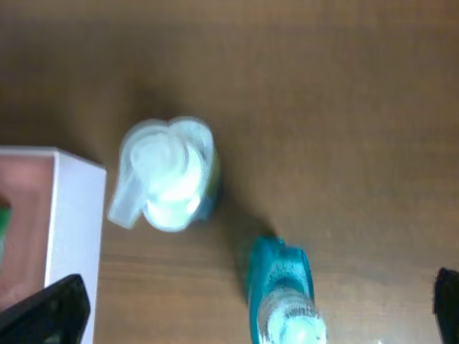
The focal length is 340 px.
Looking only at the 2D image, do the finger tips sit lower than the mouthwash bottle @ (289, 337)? no
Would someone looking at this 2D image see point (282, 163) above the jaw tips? yes
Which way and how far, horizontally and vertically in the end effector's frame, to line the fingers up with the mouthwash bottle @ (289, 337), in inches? 0.7 inches right, then 2.6 inches down
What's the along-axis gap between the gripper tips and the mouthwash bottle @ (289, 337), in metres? 0.039 metres
